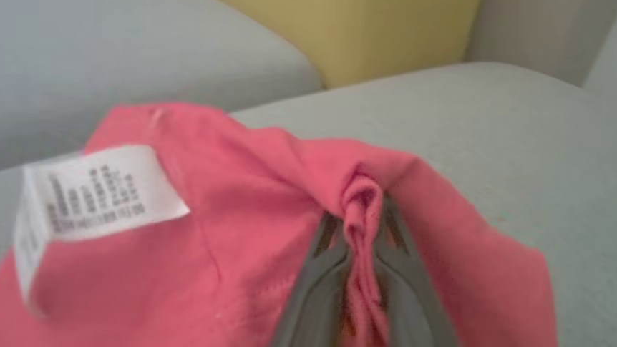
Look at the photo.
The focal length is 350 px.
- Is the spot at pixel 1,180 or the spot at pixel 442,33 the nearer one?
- The spot at pixel 1,180
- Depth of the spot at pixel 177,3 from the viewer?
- About 747 millimetres
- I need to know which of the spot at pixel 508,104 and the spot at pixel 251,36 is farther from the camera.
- The spot at pixel 251,36
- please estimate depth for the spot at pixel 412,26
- About 583 millimetres
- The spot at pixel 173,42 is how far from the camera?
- About 568 millimetres
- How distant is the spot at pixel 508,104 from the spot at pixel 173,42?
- About 497 millimetres
